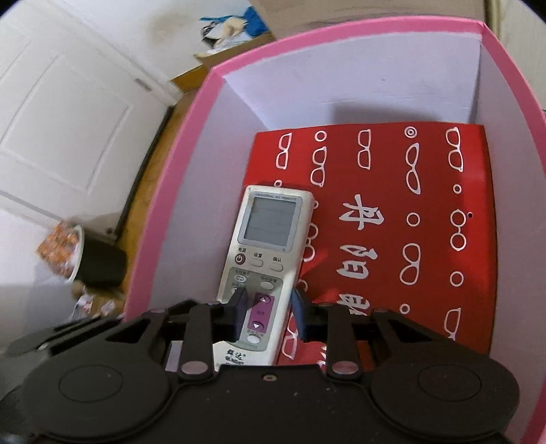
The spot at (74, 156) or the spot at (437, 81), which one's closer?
The spot at (437, 81)

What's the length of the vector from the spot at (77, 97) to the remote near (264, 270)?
1222 millimetres

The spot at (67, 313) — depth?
888 millimetres

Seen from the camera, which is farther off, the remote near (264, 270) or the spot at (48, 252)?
The spot at (48, 252)

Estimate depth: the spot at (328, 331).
77 millimetres

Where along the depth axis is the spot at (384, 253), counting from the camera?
160 millimetres

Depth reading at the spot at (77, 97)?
764 millimetres

